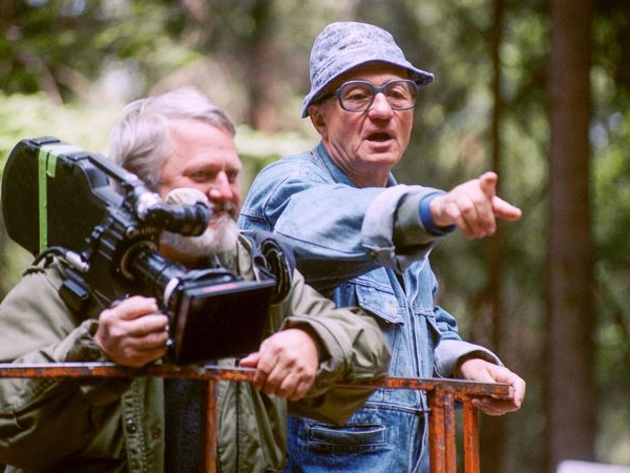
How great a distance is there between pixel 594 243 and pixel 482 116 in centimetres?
188

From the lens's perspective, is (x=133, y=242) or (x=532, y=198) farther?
(x=532, y=198)

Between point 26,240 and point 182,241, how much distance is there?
1.85 ft

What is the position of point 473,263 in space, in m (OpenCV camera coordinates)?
(1.49, 0.25, 21.26)

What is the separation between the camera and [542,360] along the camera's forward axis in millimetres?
22596

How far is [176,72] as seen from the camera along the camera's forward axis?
62.1 ft

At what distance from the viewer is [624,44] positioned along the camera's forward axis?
18.8m

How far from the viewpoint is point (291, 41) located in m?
20.1

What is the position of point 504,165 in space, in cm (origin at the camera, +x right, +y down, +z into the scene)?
(180, -67, 2140)

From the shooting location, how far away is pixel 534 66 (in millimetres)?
20379

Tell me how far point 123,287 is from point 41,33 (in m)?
14.0

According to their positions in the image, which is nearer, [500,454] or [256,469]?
[256,469]

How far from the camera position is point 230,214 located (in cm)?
537

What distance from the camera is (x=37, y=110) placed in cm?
1614

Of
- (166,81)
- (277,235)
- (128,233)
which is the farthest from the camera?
(166,81)

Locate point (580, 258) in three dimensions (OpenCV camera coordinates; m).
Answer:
(2.00, 0.16, 16.96)

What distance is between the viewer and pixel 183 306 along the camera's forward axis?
4.38m

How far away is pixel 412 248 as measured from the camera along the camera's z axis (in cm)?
521

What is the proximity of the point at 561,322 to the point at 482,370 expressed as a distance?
35.9 ft

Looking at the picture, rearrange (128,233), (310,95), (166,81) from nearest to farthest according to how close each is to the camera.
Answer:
(128,233), (310,95), (166,81)

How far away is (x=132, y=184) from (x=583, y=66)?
41.9 ft

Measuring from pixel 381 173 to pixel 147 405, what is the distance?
1.80 metres
